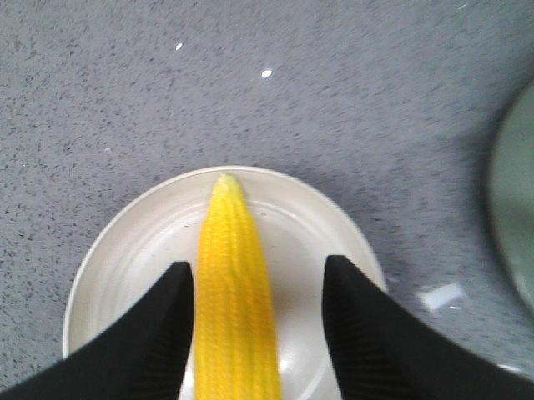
Would the gripper have to move left or right to meet the corn cob?
=> Left.
Do I correct left or right to get aligned with the green plate at (512, 162)?
=> My answer: right.
Looking at the gripper, is the white plate at (303, 227) off to its left or its right?
=> Right, no doubt.
The green plate at (512, 162): how far in front of the fingers, along the direction the hand points?
=> Approx. 16.1 cm.
Suppose you drive the end effector forward by 29 cm. Would you still come up short of the white plate at (303, 227)? Reply YES or NO.
=> NO
I need the approach-axis distance from the fingertips to the corn cob.
=> Roughly 7.2 cm ahead of the tips.
